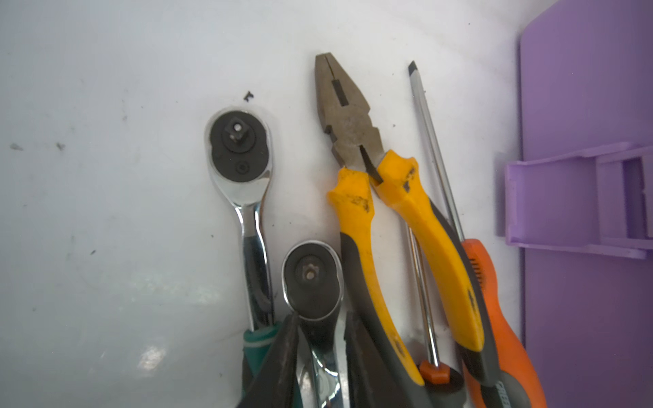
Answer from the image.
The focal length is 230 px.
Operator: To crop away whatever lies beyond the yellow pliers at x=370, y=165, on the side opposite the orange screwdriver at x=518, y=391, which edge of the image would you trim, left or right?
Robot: left
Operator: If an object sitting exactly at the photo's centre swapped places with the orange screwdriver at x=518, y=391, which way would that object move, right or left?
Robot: right
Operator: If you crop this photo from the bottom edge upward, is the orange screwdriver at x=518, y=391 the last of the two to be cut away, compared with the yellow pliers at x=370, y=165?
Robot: no
